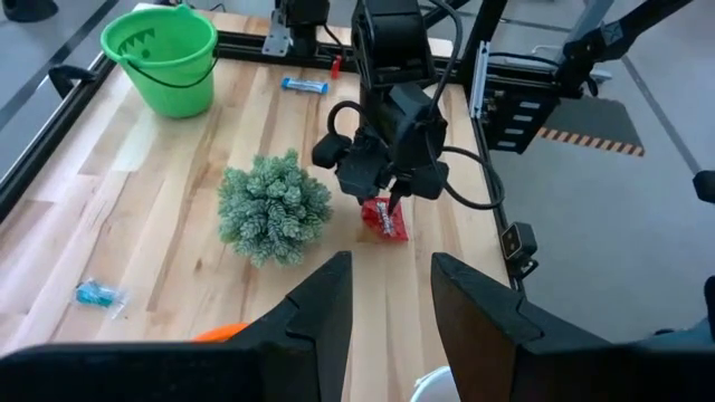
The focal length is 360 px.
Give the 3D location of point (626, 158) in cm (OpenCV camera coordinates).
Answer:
(152.4, -26.6, 205.5)

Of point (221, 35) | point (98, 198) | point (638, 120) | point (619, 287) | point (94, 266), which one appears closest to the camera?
point (94, 266)

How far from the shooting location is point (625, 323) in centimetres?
143.3

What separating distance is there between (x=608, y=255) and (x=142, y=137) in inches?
72.31

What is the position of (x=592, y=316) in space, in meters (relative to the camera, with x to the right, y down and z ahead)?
(0.927, 0.449, 1.432)

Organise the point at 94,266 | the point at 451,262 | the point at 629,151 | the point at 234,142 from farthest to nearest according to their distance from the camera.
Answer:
the point at 629,151
the point at 234,142
the point at 94,266
the point at 451,262

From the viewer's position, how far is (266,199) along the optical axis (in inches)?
16.91

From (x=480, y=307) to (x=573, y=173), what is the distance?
2162 millimetres

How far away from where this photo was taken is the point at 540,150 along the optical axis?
199.5 centimetres

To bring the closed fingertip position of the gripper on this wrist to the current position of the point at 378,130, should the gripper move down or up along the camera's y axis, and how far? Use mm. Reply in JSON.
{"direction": "up", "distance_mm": 108}

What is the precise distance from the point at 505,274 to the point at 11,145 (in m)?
2.097

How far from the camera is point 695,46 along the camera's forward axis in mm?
2936

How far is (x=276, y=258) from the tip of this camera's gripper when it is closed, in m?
0.356

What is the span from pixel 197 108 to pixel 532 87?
2.315 ft

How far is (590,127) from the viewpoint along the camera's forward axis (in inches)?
85.55

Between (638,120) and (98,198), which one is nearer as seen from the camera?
(98,198)

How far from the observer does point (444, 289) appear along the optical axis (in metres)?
0.093

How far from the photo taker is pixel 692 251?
1.699 meters

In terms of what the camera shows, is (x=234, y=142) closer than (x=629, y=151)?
Yes

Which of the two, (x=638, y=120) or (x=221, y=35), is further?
(x=638, y=120)

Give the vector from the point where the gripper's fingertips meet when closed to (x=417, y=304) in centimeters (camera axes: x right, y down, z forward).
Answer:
(6.8, 11.8, 38.8)

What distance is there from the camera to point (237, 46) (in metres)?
0.776

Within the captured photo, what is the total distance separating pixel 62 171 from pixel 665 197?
2.474m

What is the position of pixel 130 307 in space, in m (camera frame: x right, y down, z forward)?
(-0.289, 0.130, 0.449)

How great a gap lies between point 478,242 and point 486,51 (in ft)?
1.356

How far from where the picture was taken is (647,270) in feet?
5.251

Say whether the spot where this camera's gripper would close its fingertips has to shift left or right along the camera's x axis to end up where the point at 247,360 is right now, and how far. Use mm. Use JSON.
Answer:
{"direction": "left", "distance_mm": 21}
